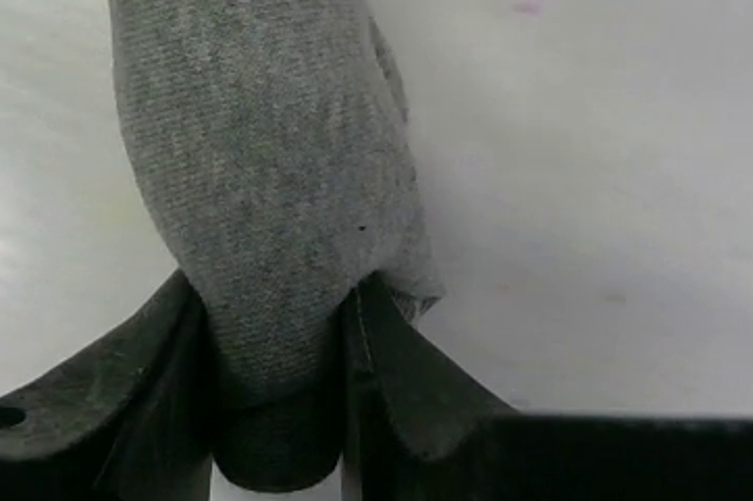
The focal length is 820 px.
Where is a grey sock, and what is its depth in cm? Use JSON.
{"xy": [254, 65], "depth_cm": 11.2}
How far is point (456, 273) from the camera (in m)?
0.176
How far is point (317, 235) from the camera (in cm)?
11.8
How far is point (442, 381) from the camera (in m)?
0.087
